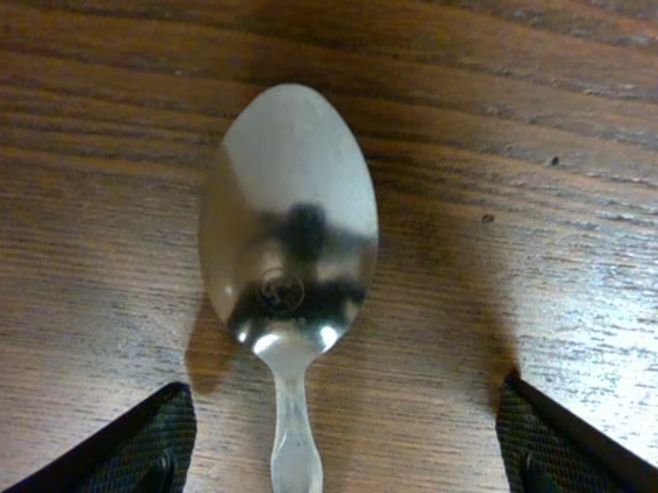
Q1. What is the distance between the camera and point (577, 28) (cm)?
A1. 6.2 centimetres

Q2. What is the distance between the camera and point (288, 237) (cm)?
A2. 6.8 centimetres

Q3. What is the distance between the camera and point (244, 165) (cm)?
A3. 6.8 centimetres

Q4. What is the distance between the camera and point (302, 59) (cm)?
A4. 6.7 centimetres

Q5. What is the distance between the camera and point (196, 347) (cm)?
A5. 9.5 centimetres

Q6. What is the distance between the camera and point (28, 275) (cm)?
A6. 9.0 centimetres

